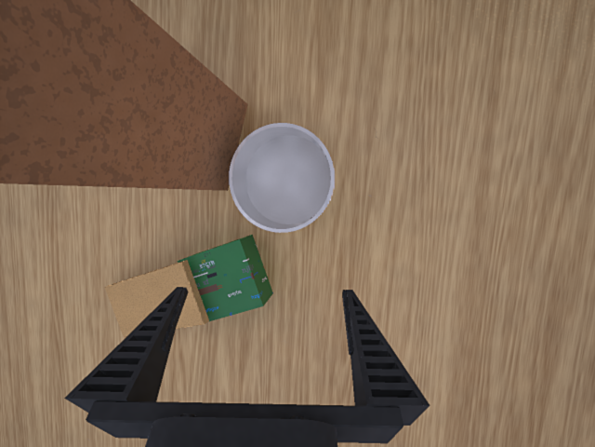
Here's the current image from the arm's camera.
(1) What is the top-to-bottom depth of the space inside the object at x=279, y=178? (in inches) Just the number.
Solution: 1.0
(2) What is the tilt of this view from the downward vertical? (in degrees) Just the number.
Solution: 12
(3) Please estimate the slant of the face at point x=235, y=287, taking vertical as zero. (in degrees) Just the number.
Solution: 90
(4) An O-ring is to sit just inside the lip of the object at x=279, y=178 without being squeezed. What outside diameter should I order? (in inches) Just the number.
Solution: 2.8
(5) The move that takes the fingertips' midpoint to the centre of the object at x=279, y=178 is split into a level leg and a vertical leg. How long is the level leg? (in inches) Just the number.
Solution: 2.3
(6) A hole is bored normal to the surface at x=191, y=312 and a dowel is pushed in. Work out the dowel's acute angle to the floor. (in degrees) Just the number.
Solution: 73
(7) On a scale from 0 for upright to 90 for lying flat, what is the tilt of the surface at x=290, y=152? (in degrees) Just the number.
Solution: 90
